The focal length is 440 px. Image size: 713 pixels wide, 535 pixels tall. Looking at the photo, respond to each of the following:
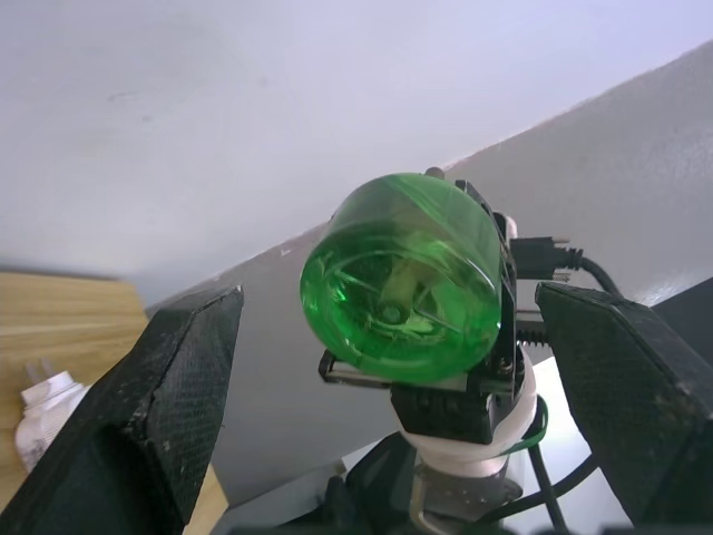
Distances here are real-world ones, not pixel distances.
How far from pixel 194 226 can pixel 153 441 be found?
1.451 ft

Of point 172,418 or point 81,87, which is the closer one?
point 172,418

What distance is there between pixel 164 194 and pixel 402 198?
31.9 cm

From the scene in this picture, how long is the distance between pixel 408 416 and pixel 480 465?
0.071 metres

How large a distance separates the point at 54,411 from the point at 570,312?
34.1cm

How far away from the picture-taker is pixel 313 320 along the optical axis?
0.110m

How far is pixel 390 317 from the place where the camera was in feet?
0.350

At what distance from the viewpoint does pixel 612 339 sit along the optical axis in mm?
77

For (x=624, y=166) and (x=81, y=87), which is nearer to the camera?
(x=81, y=87)

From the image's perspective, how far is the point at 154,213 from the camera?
0.395 m

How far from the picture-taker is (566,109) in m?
0.670

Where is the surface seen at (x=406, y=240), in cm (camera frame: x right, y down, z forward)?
(1.0, -0.6, 9.2)

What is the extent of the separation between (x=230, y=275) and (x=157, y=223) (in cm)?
31.3

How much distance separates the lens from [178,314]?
0.077 m

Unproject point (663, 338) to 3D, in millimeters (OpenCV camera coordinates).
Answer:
(50, 12, 71)

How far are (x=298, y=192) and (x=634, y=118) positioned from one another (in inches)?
21.25

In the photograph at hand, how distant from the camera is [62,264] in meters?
0.400

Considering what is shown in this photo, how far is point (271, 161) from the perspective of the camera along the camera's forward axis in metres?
0.412

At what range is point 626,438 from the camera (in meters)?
0.070

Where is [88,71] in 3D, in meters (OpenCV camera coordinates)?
(-0.131, -0.096, 0.213)

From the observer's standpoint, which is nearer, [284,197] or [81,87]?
[81,87]

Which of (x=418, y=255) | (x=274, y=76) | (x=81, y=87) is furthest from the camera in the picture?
(x=274, y=76)

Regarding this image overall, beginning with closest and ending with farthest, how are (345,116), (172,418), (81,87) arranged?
(172,418) < (81,87) < (345,116)
